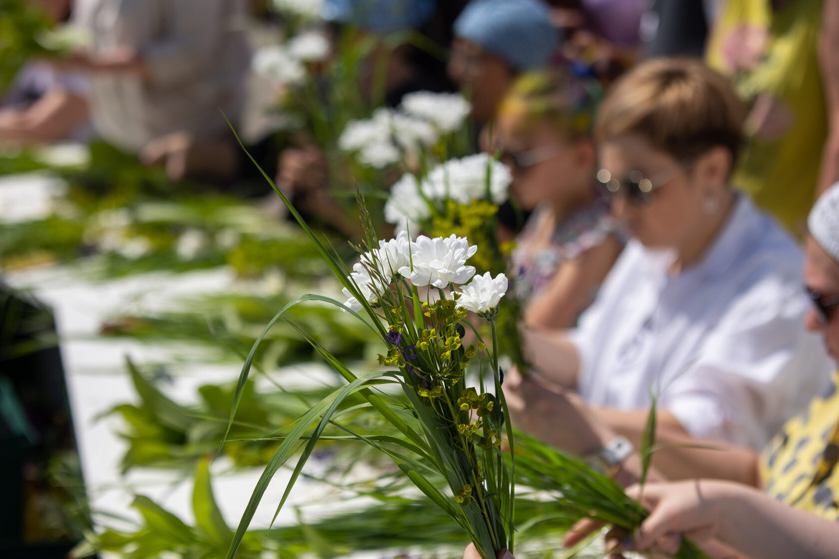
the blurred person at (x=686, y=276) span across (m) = 0.49
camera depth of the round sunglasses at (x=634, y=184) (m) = 1.48
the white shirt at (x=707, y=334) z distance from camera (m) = 1.48
